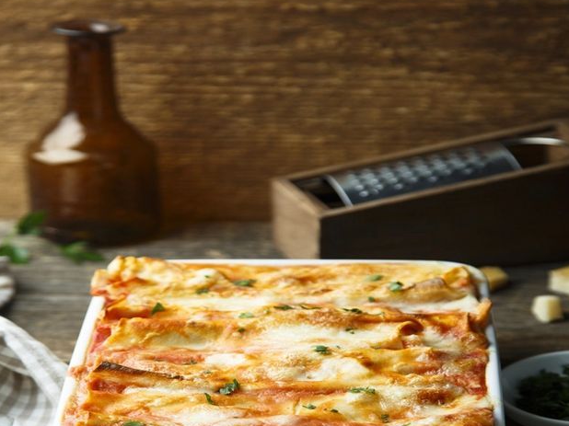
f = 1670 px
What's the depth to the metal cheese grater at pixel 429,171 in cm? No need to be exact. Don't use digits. one hundred seventeen centimetres
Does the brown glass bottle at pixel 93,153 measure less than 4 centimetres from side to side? no
